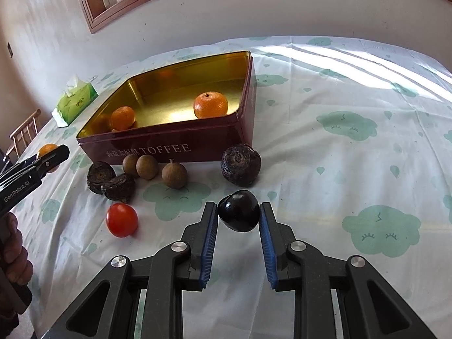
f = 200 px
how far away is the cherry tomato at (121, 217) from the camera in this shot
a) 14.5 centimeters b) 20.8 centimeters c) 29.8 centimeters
a
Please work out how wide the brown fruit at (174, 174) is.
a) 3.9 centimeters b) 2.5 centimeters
b
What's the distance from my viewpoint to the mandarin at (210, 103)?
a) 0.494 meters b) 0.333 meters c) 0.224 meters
c
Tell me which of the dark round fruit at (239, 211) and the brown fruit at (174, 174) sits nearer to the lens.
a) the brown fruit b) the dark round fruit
b
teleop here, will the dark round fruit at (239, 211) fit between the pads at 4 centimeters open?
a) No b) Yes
b
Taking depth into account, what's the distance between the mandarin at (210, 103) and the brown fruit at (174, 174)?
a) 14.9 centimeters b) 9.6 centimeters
b
